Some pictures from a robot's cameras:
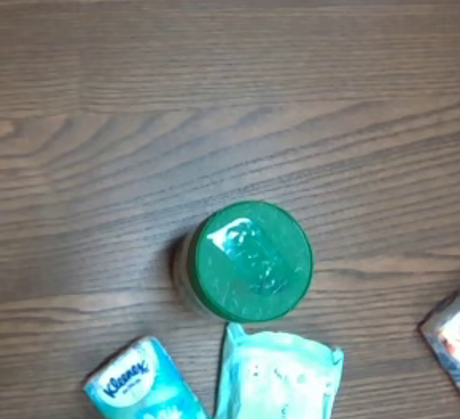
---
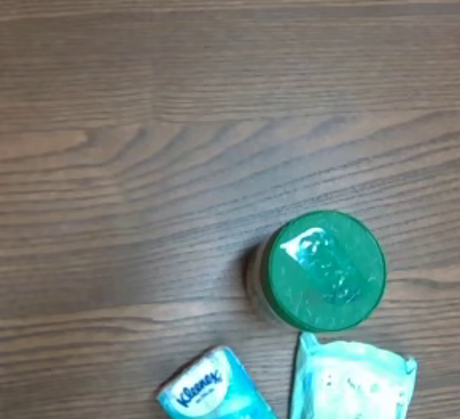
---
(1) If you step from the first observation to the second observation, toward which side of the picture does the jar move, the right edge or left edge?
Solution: right edge
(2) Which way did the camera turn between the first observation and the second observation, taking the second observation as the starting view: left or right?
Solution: right
